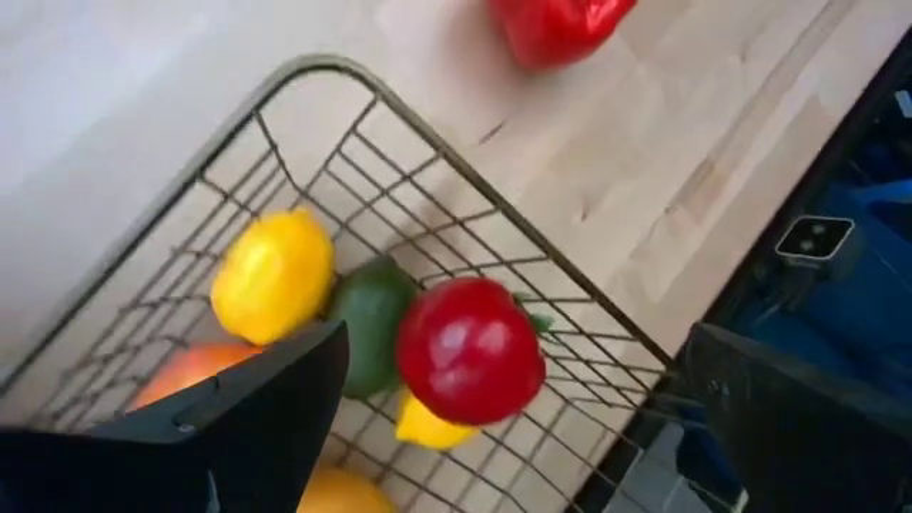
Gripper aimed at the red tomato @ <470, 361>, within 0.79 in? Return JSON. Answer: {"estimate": false}
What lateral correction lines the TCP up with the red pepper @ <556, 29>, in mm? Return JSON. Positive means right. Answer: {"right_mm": 40}
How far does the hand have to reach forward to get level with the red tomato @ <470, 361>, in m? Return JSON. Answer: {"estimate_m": 0.063}
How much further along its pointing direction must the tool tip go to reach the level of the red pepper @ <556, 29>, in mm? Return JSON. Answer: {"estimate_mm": 173}
